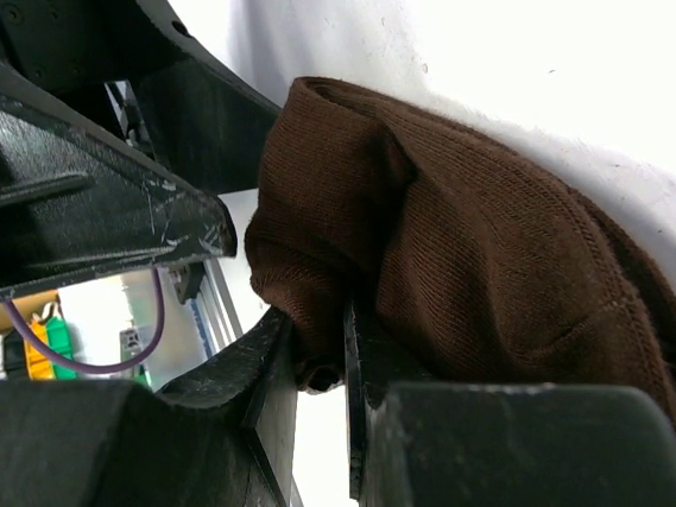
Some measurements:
> Say the depth of pixel (x=511, y=474). Roughly is fine.
~3 centimetres
> Identify whichever of pixel (x=646, y=305) and pixel (x=285, y=219) lies farther from the camera.
pixel (x=285, y=219)
> If I'm looking through this camera, how far away is pixel (x=221, y=185)? Roughly is fine.
~18 centimetres
> Is pixel (x=166, y=16) at a shallower depth than pixel (x=532, y=378)? Write 1 for yes and 0 for no.
0
